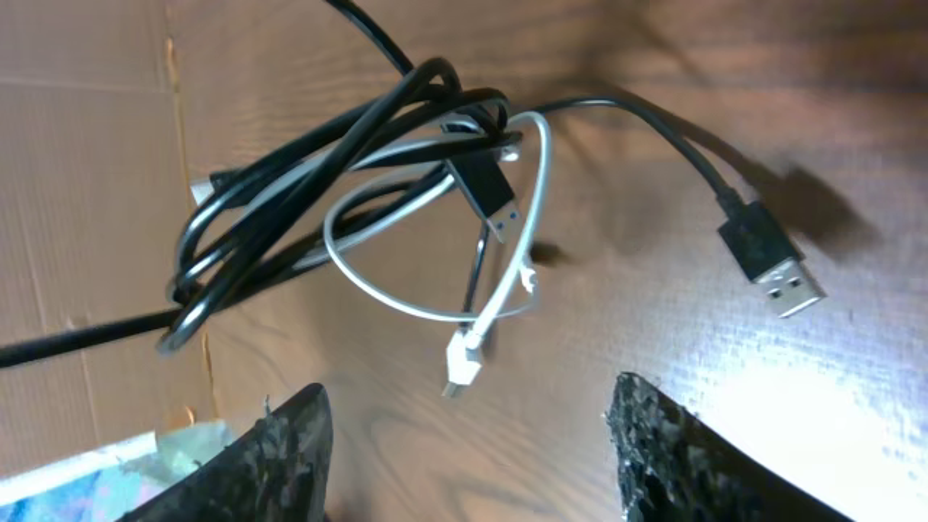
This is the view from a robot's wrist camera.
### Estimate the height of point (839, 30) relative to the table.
~0.000 m

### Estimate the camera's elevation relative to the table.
~0.177 m

